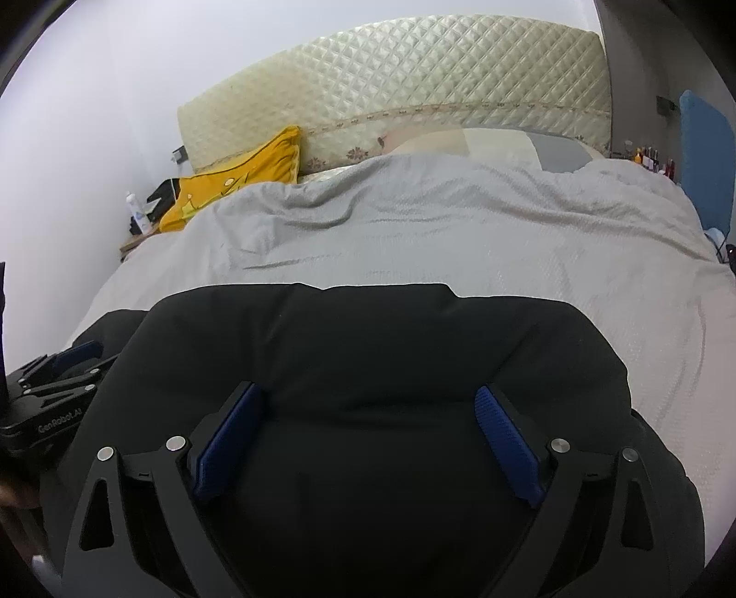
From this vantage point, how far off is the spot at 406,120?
About 755 millimeters
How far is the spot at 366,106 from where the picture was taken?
About 755 millimeters
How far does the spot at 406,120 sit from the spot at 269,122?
About 491 millimeters
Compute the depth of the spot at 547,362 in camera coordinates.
About 115 millimeters
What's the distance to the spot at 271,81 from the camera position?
About 718 millimeters
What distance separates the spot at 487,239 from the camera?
About 360 millimeters
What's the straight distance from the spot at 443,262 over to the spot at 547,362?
About 251 millimeters
